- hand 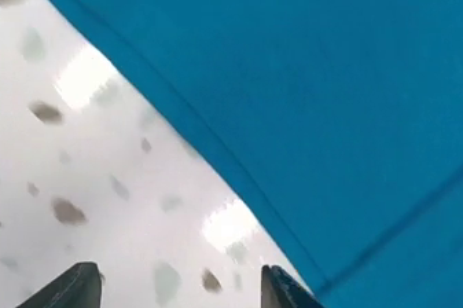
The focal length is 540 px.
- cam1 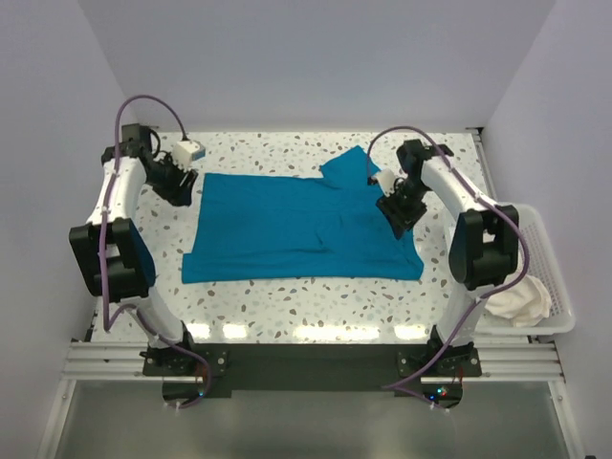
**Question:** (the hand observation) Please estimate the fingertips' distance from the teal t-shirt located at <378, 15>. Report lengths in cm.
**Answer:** 16.0

